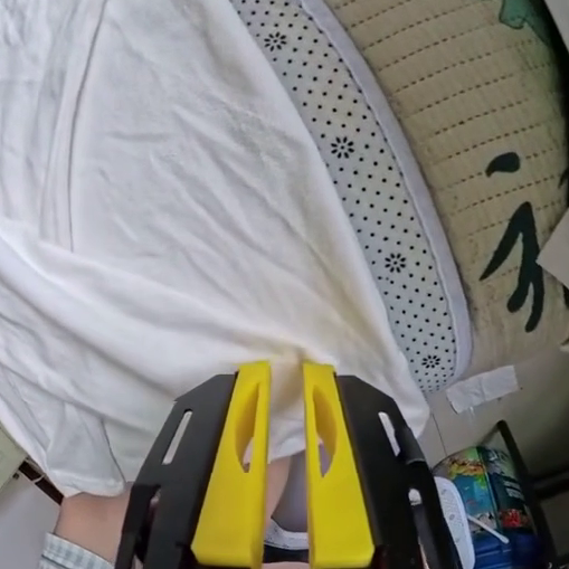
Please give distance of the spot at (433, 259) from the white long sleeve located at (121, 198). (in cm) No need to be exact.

Approximately 19 cm.

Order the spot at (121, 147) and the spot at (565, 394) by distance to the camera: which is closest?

The spot at (121, 147).

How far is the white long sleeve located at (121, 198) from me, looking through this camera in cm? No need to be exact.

Approximately 19 cm.

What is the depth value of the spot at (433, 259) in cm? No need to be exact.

Approximately 18 cm.

